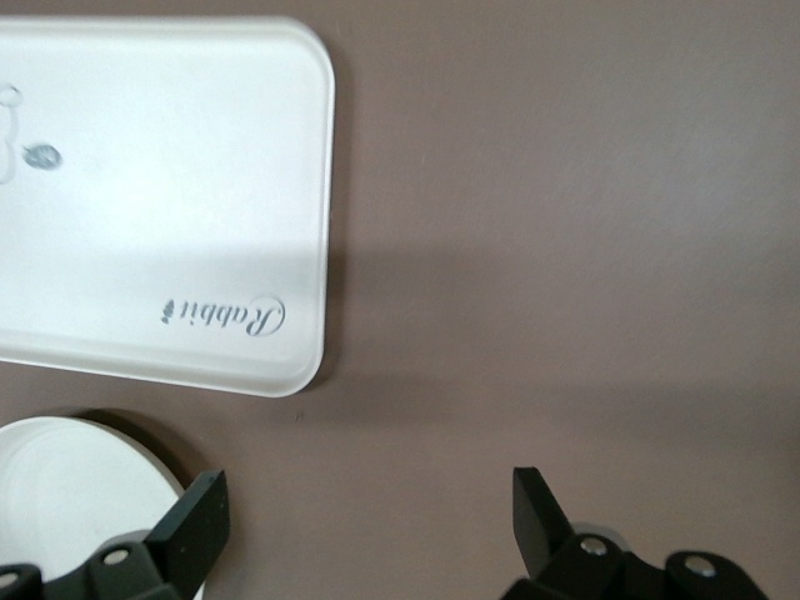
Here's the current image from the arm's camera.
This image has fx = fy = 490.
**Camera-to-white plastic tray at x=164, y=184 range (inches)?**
around 11.9 in

